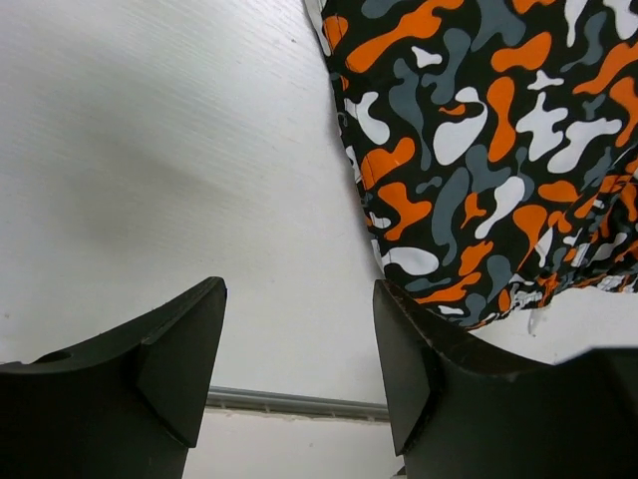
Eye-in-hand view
pixel (240, 54) camera depth	22.2 cm.
the shorts @ (478, 150) camera depth	28.5 cm.
pixel (92, 403) camera depth	6.3 cm.
pixel (523, 254) camera depth	34.3 cm.
pixel (287, 178) camera depth	27.4 cm.
